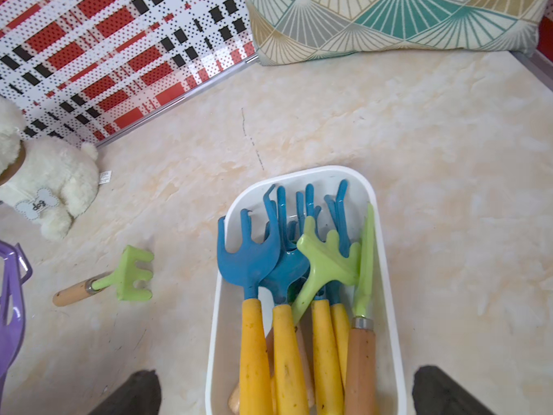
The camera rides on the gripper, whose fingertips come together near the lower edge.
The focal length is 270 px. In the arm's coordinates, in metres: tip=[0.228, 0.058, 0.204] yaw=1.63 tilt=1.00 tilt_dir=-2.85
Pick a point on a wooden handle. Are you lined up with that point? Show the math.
Wooden handle: pixel (361, 363)
Spot straight below the gripper: (349, 393)
Offset right in the picture ~ 0.012 m
Offset up in the picture ~ 0.020 m
Picture right, in the arm's axes = (cos(yaw), sin(yaw)) = (cos(1.63), sin(1.63)) = (-0.059, 0.998)
Picture up, in the arm's axes = (-sin(yaw), cos(yaw)) = (-0.998, -0.059)
Move = offset right * picture right + offset up * picture up = 0.012 * (-0.059, 0.998) + 0.020 * (-0.998, -0.059) = (-0.021, 0.011) m
New position = tip + move = (0.228, 0.058) + (-0.021, 0.011) = (0.207, 0.069) m
Length of the move = sqrt((-0.021)**2 + 0.011**2) = 0.024 m
Lined up (within 0.02 m)? 0.024 >= 0.02, so no
